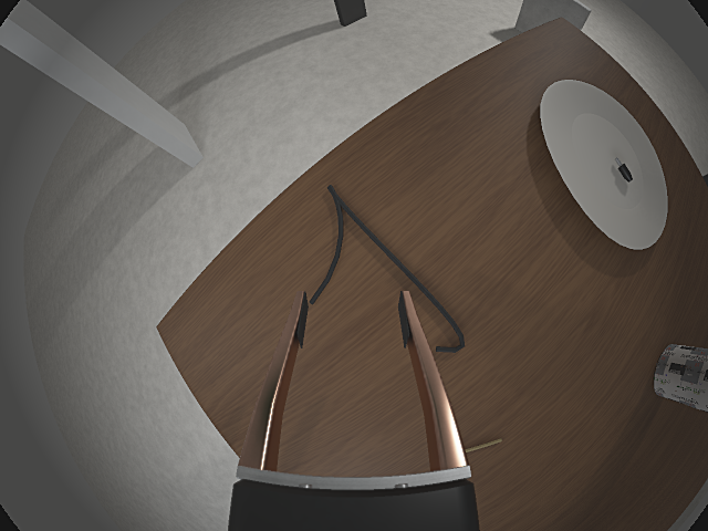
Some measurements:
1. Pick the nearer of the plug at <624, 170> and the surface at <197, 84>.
The plug at <624, 170>
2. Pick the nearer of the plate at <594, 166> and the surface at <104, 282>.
The plate at <594, 166>
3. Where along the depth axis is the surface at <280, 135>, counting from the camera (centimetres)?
About 106.1 cm
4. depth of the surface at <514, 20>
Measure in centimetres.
About 95.0 cm
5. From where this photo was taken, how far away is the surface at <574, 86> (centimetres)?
About 19.2 cm
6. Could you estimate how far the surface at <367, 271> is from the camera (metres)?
About 0.222 m
